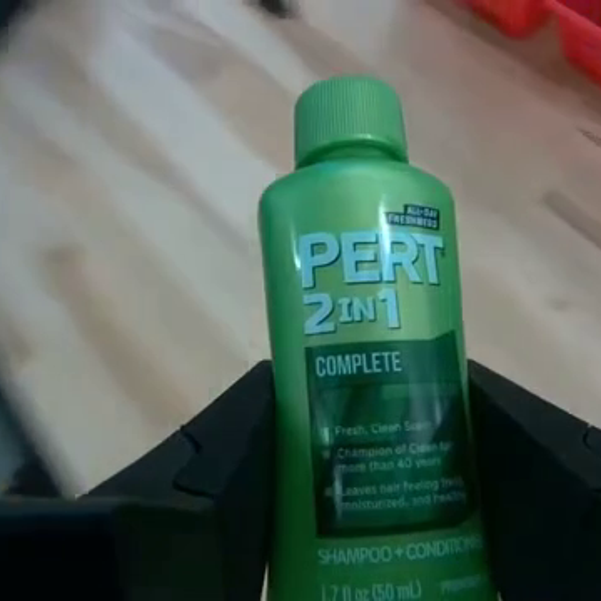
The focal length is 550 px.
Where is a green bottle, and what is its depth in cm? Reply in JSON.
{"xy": [368, 334], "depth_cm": 7.6}
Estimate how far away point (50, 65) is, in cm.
38.4
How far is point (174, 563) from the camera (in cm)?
4.7
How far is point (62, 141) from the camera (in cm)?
36.5
